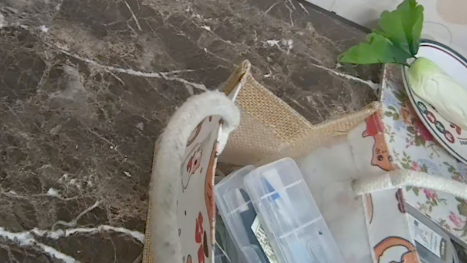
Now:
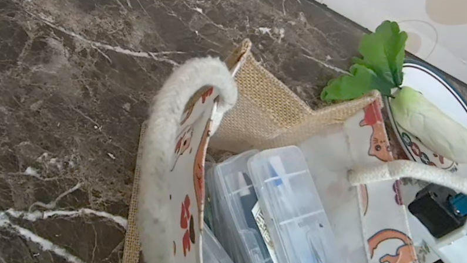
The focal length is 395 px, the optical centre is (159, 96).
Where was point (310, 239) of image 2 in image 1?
[310, 248]
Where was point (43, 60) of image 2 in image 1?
[60, 86]
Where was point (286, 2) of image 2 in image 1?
[294, 13]
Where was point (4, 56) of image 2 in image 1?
[25, 85]
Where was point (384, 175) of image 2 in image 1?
[387, 184]
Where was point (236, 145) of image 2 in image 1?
[243, 159]
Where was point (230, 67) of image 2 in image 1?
[230, 92]
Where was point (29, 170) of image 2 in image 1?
[51, 191]
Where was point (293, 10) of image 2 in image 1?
[301, 21]
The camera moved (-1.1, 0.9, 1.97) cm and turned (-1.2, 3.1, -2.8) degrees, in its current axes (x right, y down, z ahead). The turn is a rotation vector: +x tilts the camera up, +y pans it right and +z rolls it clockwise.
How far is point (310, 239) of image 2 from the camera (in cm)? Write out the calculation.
Same point in image 1: (310, 248)
Lens distortion: small, but non-square pixels can throw off triangulation
Depth by eye ≈ 25.8 cm
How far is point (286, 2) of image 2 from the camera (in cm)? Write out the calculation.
Same point in image 1: (294, 13)
Lens distortion: small, but non-square pixels can throw off triangulation
Depth by eye ≈ 55.6 cm
